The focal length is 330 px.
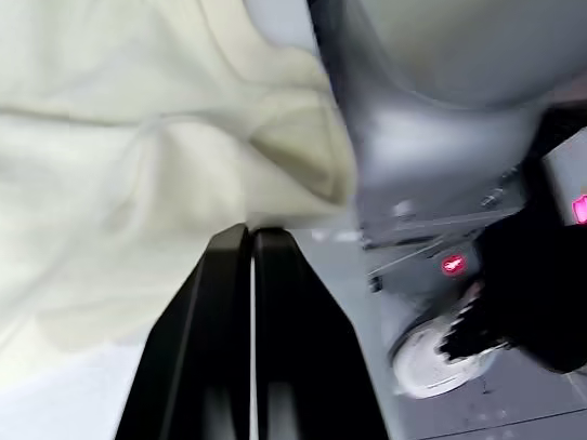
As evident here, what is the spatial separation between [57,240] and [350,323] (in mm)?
120

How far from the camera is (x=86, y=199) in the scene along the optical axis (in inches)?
4.90

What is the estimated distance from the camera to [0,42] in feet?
0.470

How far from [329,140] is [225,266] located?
55 mm

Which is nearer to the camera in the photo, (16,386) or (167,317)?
(167,317)

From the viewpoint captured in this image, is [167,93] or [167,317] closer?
[167,317]

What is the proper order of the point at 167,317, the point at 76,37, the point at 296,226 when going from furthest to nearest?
the point at 76,37 > the point at 296,226 > the point at 167,317

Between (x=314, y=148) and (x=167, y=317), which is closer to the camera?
(x=167, y=317)

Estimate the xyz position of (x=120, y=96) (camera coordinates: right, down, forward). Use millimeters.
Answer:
(-68, -49, 127)

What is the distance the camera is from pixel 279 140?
0.353 feet

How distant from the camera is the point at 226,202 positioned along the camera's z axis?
0.101 metres

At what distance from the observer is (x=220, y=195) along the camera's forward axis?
0.103 metres

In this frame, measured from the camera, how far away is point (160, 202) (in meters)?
0.110

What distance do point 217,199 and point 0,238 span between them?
93mm

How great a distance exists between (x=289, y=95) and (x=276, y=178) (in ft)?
0.114

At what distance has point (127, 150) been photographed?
12.1 centimetres

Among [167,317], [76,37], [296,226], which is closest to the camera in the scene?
[167,317]

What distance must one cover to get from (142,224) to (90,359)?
63 millimetres

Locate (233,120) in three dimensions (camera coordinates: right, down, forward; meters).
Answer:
(-0.021, -0.034, 0.113)

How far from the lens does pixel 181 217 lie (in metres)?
0.110

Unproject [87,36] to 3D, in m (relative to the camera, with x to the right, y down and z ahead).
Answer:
(-0.090, -0.080, 0.140)

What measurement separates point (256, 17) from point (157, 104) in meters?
0.055

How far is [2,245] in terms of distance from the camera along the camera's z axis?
12.3 cm
